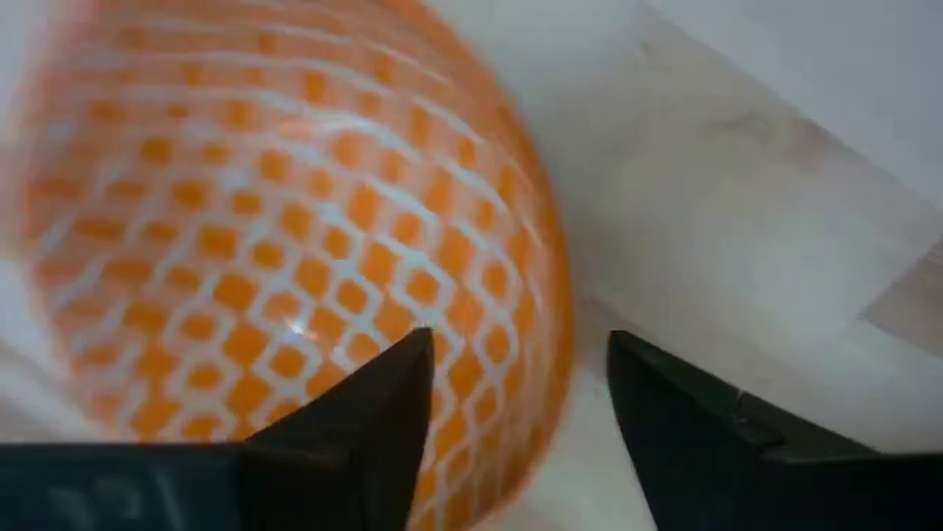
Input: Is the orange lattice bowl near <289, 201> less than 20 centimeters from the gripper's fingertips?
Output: Yes
